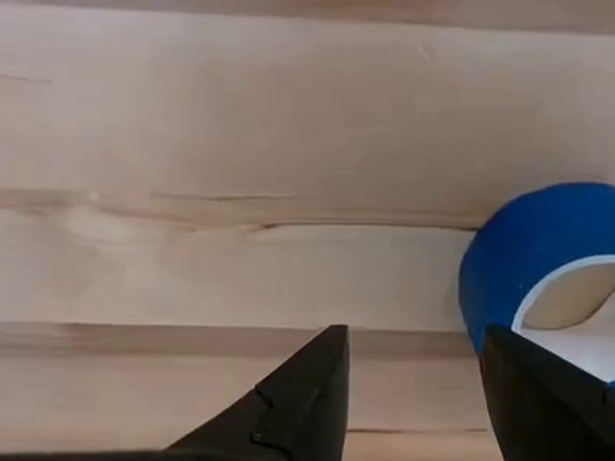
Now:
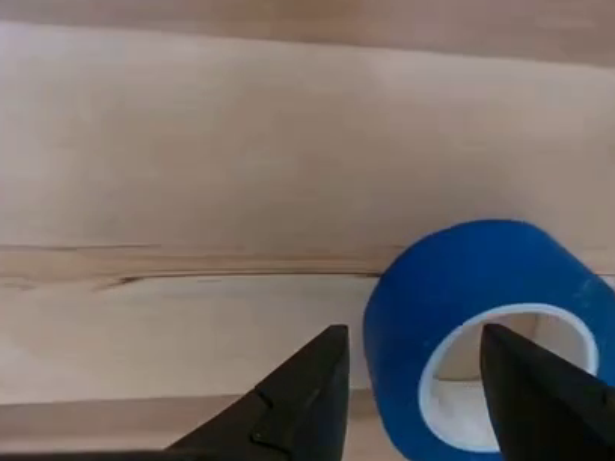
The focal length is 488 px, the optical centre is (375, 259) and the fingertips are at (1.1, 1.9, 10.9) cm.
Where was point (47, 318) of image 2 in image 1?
[204, 256]
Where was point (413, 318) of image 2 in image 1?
[510, 265]
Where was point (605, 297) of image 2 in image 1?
out of view
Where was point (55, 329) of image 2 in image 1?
[209, 265]
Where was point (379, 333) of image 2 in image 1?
[474, 281]
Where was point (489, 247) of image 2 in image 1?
[575, 207]
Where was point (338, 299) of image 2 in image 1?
[440, 249]
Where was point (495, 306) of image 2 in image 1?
[582, 257]
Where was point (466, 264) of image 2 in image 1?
[554, 221]
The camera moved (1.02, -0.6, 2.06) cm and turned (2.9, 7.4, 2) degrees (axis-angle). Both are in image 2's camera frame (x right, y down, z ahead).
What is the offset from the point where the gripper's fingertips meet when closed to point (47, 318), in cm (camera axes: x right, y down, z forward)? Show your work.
In image 1: (204, 256)
Lens distortion: small
With the camera's turn undone = (204, 256) rotated by (-2.9, -7.4, -2) degrees = (130, 289)
Shift in x = 130 - 47 = 83 px
Pixels from centre = 130 - 375 = -245 px
Depth = (focal length · move right - pixels from centre · move ahead) / shift = (488 · 1.02 - (-245) · 2.06) / 83 = (497.76 - (-504.7)) / 83 = 1002.46 / 83 = 12.1 cm
Right of the camera = (x - centre x) · depth / focal length = (47 - 375) · 12.1 / 488 = -8.1 cm
Down from the camera = (y - centre y) · depth / focal length = (318 - 259) · 12.1 / 488 = 1.5 cm
From the fingertips = (right, down, depth) - fingertips = (-8.1, 1.5, 12.1) - (1.1, 1.9, 10.9) = (-9.2, -0.4, 1.2) cm
If I closed now, would that point be between the fingertips? no
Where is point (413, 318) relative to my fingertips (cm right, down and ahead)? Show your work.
In image 1: (510, 265)
Lens distortion: small
With the camera's turn undone = (510, 265) rotated by (-2.9, -7.4, -2) degrees = (445, 286)
Shift in x = 445 - 413 = 32 px
Pixels from centre = 445 - 375 = 70 px
Depth = (focal length · move right - pixels from centre · move ahead) / shift = (488 · 1.02 - 70 · 2.06) / 32 = (497.76 - 144.2) / 32 = 353.56 / 32 = 11.0 cm
Right of the camera = (x - centre x) · depth / focal length = (413 - 375) · 11.0 / 488 = 0.9 cm
Down from the camera = (y - centre y) · depth / focal length = (318 - 259) · 11.0 / 488 = 1.3 cm
From the fingertips = (right, down, depth) - fingertips = (0.9, 1.3, 11.0) - (1.1, 1.9, 10.9) = (-0.2, -0.6, 0.1) cm
If I closed now, would that point be between the fingertips? yes
